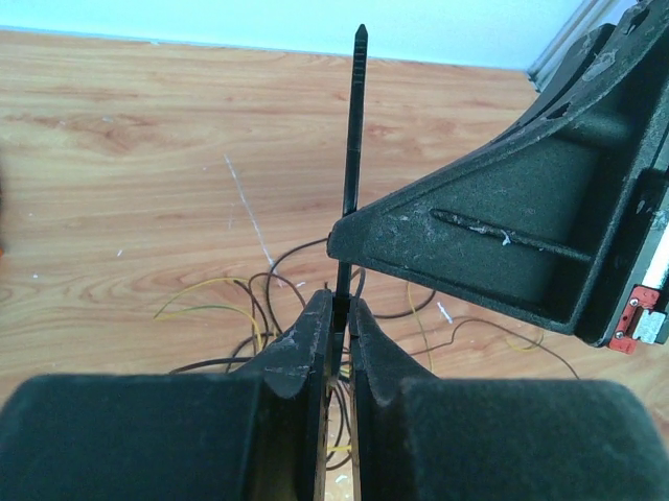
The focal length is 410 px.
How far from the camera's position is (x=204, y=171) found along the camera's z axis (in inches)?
16.98

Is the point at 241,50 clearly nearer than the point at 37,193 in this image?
No

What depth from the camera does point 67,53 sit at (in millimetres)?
452

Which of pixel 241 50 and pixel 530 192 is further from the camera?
pixel 241 50

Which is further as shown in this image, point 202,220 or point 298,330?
point 202,220

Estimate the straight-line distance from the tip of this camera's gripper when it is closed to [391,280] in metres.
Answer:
0.29

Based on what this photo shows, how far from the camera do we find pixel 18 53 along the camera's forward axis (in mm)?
432

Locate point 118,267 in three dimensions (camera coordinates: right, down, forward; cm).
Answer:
(-19.5, 1.2, 35.5)

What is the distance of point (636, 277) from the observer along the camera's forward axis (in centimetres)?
11.1

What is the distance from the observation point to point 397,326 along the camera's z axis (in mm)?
410

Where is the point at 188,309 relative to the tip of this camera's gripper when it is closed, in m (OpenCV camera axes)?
(-0.132, 0.030, 0.207)

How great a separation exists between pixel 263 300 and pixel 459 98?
468 millimetres

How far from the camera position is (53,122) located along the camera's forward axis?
40.5cm

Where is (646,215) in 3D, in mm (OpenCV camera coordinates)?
(84, -11, 110)

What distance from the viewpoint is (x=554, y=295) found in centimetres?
13.1

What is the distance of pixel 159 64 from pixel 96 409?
1.812ft

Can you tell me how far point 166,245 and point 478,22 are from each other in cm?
60.3

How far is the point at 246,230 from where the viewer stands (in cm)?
41.2

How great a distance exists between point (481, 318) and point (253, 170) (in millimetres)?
299

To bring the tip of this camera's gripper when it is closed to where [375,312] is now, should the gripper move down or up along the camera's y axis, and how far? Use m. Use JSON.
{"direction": "down", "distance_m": 0.040}

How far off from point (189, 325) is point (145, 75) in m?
0.31

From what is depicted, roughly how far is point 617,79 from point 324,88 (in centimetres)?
48.9

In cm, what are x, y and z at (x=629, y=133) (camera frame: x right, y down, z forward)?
(8.4, -3.5, 11.7)

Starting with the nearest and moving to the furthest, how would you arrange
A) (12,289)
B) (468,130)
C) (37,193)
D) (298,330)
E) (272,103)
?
(298,330) → (12,289) → (37,193) → (272,103) → (468,130)

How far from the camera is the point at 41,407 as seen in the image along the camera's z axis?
0.03 meters

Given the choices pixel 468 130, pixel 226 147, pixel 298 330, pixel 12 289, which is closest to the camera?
pixel 298 330

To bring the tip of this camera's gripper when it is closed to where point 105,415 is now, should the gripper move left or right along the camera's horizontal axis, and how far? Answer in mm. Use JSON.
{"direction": "left", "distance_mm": 18}
